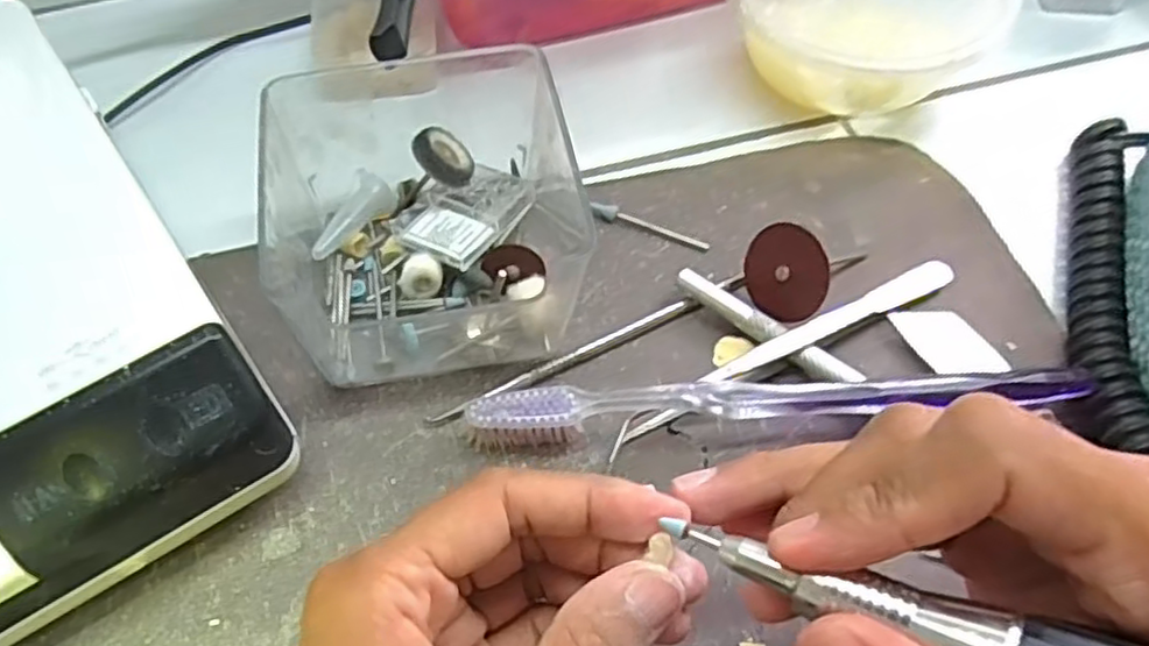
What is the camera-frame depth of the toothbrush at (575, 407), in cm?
24.4
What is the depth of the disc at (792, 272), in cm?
26.2
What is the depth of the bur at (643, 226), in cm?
29.3
